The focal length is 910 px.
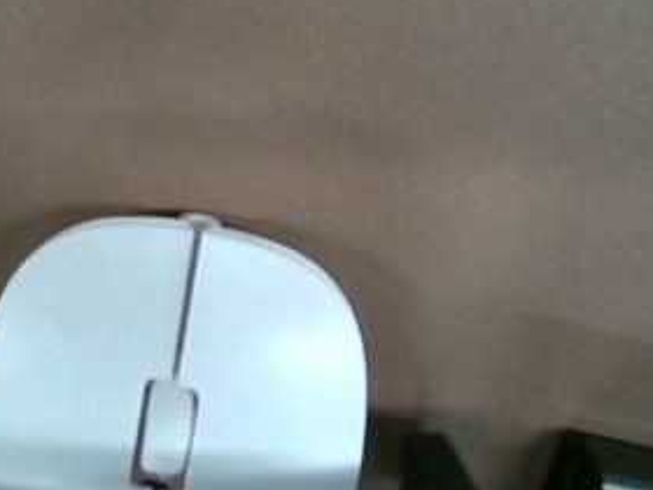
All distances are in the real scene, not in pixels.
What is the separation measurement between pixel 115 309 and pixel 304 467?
3.3 cm

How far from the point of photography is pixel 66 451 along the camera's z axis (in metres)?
0.121

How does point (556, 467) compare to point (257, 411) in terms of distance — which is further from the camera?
point (556, 467)

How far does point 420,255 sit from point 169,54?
0.047 metres

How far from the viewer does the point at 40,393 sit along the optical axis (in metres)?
0.120

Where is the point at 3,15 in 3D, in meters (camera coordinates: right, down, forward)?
(-0.045, -0.032, 0.119)

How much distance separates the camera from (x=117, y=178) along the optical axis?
13.0cm

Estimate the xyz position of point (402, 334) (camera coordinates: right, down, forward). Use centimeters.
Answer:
(1.1, 1.3, 14.2)

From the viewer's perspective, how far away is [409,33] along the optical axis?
0.413 feet

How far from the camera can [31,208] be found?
130mm

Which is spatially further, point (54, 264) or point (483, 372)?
point (483, 372)

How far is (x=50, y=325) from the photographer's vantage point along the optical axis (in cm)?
11.9

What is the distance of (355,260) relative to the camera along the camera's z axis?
0.137 m

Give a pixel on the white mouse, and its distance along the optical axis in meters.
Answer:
(159, 477), 0.123 meters

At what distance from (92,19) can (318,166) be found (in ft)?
0.126

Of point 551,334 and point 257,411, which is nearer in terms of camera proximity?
point 257,411

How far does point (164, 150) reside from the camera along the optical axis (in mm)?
129
